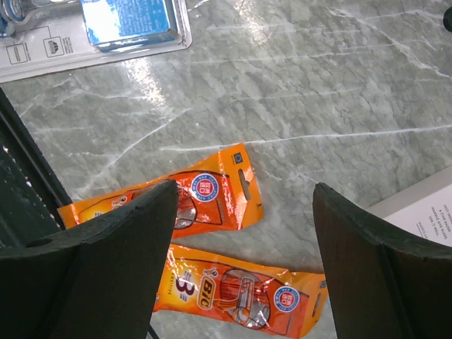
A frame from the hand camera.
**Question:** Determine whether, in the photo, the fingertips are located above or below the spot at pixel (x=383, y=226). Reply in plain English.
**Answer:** In the photo, the fingertips are above the spot at pixel (x=383, y=226).

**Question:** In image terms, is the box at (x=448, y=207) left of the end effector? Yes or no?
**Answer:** No

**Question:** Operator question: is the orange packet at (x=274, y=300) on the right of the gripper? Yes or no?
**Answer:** Yes

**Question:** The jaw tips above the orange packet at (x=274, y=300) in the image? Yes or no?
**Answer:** Yes.

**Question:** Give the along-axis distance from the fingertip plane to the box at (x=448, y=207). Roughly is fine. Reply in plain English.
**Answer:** Roughly 0.05 m ahead of the tips.

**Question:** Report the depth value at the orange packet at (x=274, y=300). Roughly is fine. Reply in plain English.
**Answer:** Close to 0.29 m.

